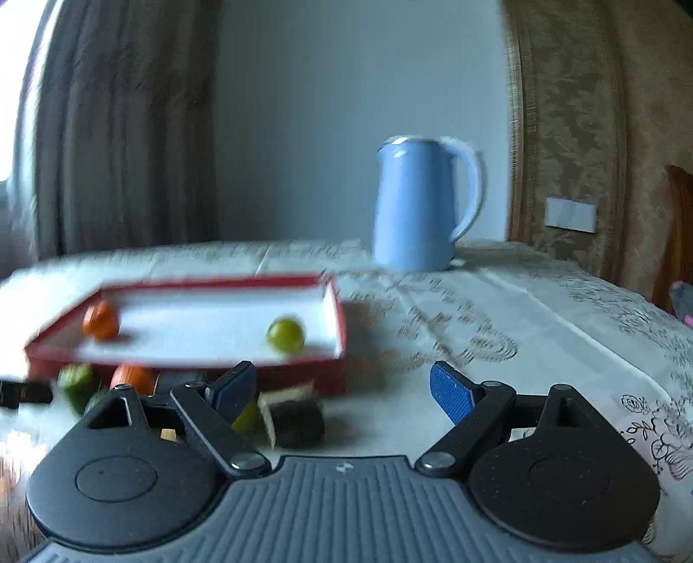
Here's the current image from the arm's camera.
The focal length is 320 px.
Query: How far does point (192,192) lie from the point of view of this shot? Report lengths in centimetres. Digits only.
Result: 126.1
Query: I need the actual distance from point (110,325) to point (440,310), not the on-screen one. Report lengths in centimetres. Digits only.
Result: 37.4
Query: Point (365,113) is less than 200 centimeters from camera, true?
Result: yes
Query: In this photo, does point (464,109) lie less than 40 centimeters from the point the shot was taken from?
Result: no
